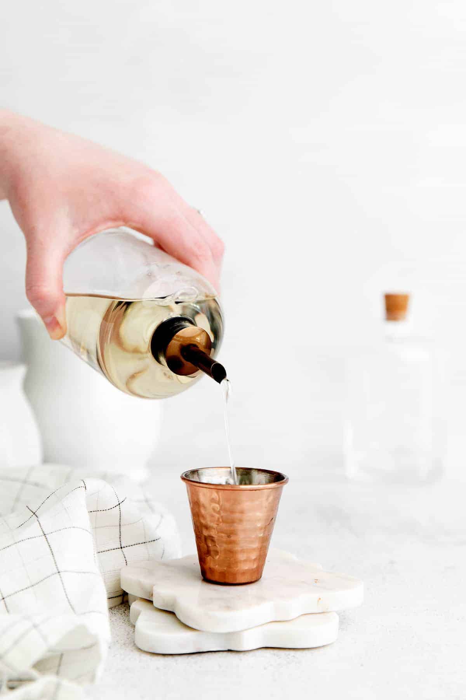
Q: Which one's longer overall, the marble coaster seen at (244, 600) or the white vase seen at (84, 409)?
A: The white vase is the bigger object.
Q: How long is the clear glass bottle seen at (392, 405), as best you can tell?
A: That's around 13.5 cm.
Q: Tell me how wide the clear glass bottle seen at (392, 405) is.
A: About 6.5 cm across.
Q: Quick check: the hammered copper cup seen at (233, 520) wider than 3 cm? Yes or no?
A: Yes
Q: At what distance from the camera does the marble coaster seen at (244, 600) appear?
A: It's 50.6 cm away.
